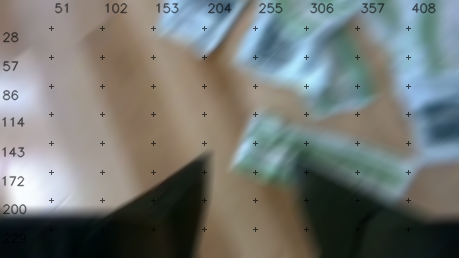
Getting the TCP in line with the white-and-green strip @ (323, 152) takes 1.5 in right and 0.1 in up.
